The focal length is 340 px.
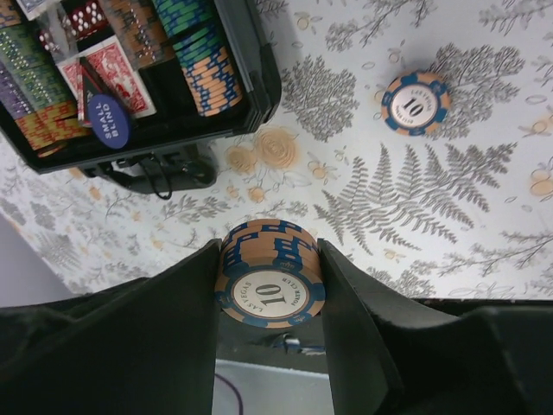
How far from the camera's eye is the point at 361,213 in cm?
29.4

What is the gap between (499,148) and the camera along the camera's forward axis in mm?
219

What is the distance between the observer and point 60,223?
0.54 metres

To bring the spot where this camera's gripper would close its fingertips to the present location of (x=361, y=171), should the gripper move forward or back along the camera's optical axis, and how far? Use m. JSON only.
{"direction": "forward", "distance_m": 0.121}

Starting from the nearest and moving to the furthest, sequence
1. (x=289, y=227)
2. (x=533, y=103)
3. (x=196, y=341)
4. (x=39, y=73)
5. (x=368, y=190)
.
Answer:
(x=196, y=341)
(x=289, y=227)
(x=533, y=103)
(x=368, y=190)
(x=39, y=73)

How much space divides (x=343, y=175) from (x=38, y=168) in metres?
0.34

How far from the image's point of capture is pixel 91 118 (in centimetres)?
30.3

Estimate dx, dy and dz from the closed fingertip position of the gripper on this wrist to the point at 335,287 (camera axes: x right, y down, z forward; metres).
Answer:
(0.021, 0.007, -0.044)

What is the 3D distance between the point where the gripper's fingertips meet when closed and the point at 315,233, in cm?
18.4

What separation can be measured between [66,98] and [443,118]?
1.084 ft

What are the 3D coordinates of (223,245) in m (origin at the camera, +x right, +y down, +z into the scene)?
(-0.020, 0.014, 0.132)

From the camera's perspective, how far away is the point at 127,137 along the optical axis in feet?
0.95

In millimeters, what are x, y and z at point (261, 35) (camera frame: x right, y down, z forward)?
(-9, -115, 224)

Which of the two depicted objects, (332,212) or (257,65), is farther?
(332,212)

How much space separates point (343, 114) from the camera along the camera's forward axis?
25.0 centimetres

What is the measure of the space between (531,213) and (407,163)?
90 millimetres

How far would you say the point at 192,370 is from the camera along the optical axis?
90 millimetres

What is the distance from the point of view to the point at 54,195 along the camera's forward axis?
50.0 cm

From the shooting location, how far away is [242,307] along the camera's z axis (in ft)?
0.41

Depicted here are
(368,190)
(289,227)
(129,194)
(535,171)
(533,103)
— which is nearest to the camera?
(289,227)

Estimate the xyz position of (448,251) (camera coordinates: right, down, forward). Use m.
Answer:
(0.143, 0.035, 0.279)

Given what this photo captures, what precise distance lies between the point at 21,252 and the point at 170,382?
0.78 metres

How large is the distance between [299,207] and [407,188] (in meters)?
0.10

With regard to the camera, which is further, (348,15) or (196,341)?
(348,15)

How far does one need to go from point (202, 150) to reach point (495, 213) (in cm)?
25.2

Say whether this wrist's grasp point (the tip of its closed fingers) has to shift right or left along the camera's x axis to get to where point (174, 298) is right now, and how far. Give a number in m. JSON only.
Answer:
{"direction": "left", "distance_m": 0.024}

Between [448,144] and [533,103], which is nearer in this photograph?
[533,103]
